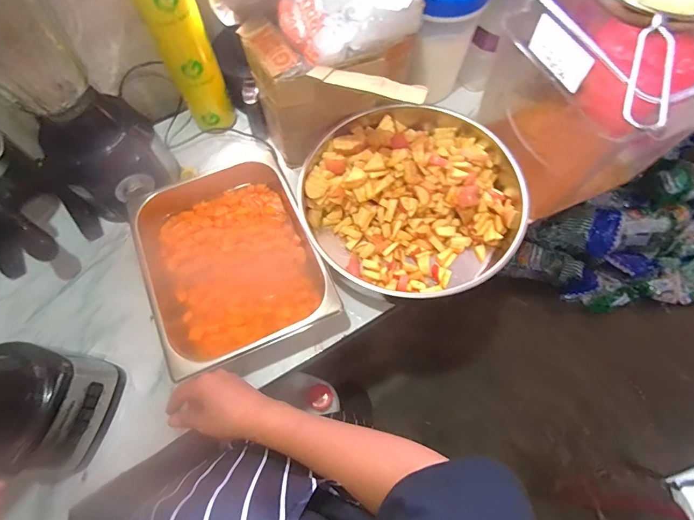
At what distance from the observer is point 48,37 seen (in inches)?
21.99

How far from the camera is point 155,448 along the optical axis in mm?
572

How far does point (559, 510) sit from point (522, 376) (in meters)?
0.525

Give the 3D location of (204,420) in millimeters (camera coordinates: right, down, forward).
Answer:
(-157, 176, 411)

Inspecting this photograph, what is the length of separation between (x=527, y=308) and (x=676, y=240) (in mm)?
594

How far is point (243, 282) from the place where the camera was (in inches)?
25.09

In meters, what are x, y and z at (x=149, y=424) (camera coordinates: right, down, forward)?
(-0.311, 0.259, 0.587)

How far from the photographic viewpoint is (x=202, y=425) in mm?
411

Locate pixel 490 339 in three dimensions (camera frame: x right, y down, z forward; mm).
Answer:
(471, 262, 1261)

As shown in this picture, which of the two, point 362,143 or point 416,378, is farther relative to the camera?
point 416,378

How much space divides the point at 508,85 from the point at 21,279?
3.109 feet

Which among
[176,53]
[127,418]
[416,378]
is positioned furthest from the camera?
[416,378]

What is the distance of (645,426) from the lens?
3.806ft

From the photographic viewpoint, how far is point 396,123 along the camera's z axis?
728mm

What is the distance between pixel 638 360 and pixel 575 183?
0.926 meters

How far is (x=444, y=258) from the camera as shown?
2.197 ft

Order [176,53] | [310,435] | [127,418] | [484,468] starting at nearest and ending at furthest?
1. [484,468]
2. [310,435]
3. [127,418]
4. [176,53]

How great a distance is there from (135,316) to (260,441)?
409mm

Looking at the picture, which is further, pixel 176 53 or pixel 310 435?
pixel 176 53

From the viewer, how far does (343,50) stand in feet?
1.880

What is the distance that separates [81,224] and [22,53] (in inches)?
11.07

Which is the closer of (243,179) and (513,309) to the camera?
(243,179)

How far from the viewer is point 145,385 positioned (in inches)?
24.10
